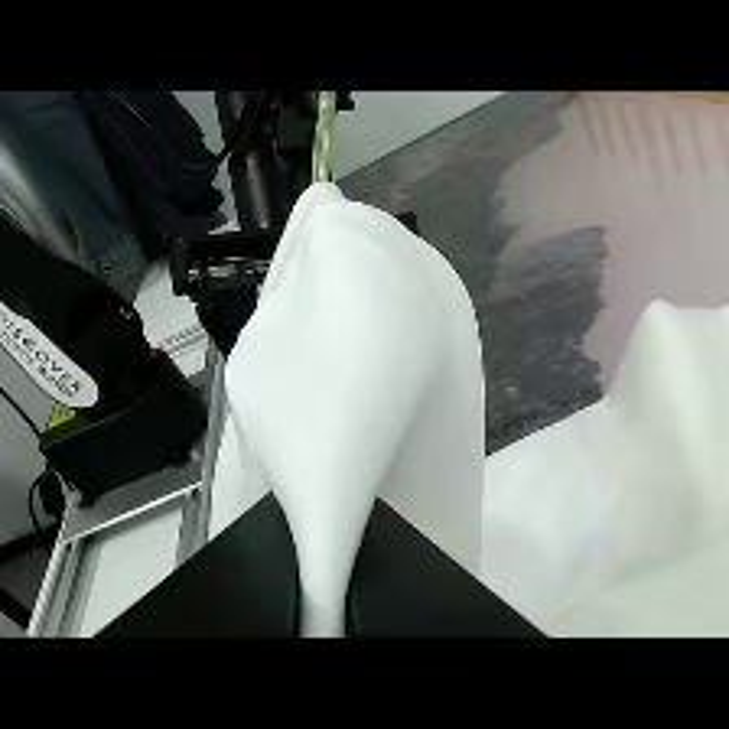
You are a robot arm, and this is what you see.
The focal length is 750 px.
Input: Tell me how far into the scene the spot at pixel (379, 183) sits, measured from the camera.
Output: ~125.0 cm.
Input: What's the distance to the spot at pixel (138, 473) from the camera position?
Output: ~74.7 cm.
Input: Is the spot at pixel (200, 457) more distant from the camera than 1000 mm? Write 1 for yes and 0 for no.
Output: 0
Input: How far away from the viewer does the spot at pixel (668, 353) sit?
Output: ~53.9 cm.
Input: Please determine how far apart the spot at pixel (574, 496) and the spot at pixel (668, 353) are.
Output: ~12.5 cm.
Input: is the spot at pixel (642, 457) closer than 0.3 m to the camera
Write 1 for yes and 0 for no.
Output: 0
